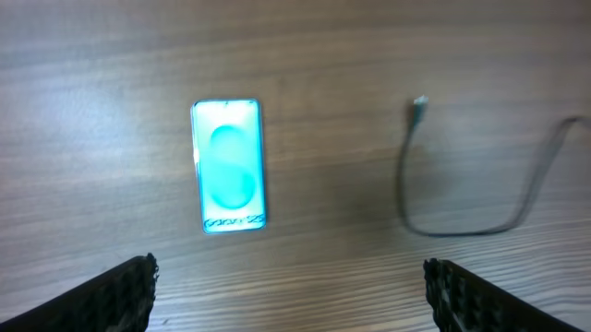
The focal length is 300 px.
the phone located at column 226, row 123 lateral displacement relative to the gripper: 7.4 centimetres to the left.
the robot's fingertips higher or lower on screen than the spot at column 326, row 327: Higher.
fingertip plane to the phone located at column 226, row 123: 23.9 centimetres.
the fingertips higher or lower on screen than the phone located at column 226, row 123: Lower.
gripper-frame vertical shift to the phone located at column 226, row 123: 2.7 centimetres down.
